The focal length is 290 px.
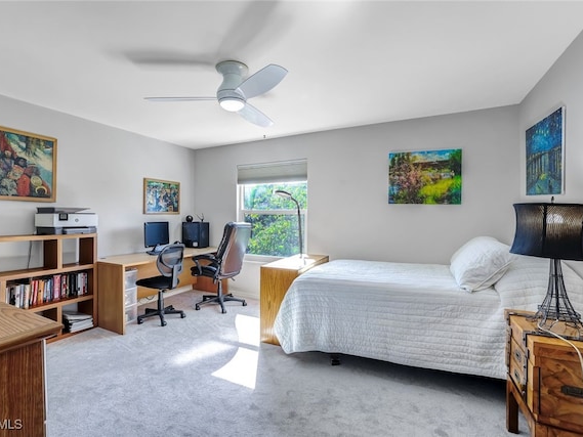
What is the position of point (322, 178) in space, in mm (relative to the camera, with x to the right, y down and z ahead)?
(389, -519, 3755)

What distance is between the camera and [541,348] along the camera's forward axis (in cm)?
130

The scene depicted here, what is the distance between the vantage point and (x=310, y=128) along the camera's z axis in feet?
11.9

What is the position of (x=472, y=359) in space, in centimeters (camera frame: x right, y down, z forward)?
(119, 93, 195)

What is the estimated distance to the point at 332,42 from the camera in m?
1.84

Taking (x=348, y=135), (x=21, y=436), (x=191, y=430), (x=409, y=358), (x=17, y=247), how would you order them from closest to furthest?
(x=21, y=436) → (x=191, y=430) → (x=409, y=358) → (x=17, y=247) → (x=348, y=135)

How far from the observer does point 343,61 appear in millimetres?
2076

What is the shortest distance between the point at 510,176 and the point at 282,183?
2.57m

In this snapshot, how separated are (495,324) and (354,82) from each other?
2.03 meters

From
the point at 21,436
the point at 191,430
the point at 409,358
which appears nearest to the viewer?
the point at 21,436

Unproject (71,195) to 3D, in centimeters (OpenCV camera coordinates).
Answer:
(-242, -25, 306)

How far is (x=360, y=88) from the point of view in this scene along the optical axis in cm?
252

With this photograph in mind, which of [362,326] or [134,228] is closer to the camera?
[362,326]

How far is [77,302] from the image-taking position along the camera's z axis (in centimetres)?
298

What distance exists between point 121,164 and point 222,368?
9.25 feet

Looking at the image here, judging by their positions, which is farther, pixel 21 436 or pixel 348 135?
pixel 348 135

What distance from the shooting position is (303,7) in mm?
1520

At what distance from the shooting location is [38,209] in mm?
2706

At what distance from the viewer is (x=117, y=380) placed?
80.8 inches

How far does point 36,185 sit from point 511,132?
4.73m

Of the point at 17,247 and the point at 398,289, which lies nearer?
the point at 398,289

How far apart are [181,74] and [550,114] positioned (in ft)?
9.02

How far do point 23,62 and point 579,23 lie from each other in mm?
3563
